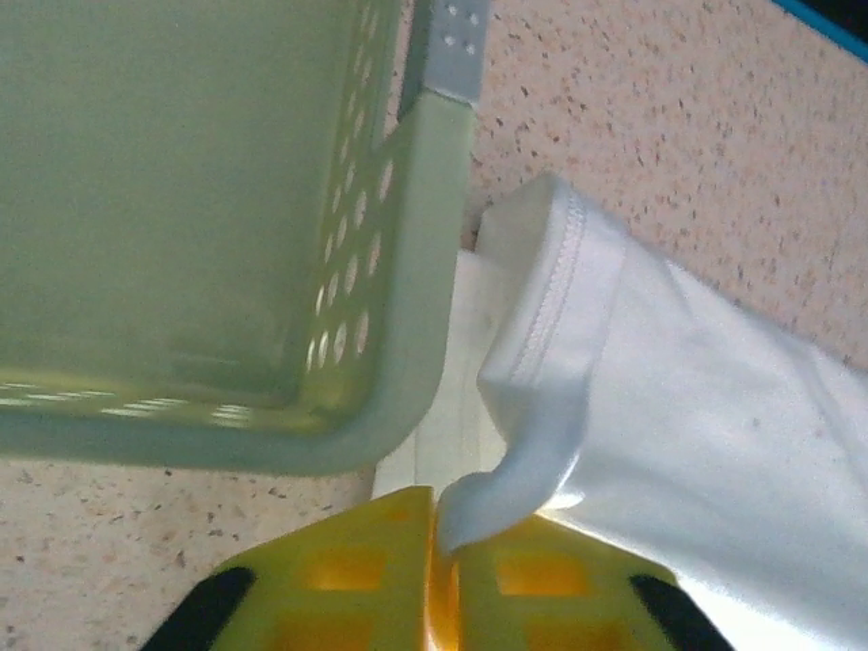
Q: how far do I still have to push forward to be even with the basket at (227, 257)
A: 3.0 inches.
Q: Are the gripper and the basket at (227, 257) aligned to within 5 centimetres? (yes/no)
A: No.
